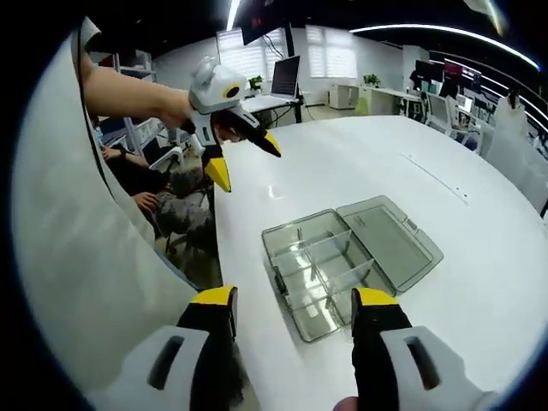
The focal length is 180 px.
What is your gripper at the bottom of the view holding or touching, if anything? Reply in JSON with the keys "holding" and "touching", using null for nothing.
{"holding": null, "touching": null}
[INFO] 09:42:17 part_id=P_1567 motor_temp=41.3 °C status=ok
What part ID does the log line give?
The part ID in the log line is P_1567.
checking depth order, the surface at 304,342 or the surface at 231,235 nearer the camera?
the surface at 304,342
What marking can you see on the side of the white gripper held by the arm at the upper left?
It has a round yellow and dark spot on its side.
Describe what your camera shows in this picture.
An open, clear compartment box sits on a white table between two yellow-tipped gripper fingers, with a person's arm and another gripper at the upper left and an office with desks and screens behind.
What's the distance from my viewpoint to the box at 329,265? A rough figure will do. Write numbers in words.
ten inches
From the camera, how far is the surface at 416,271? A rough figure will do. Write numbers in words.
eight inches
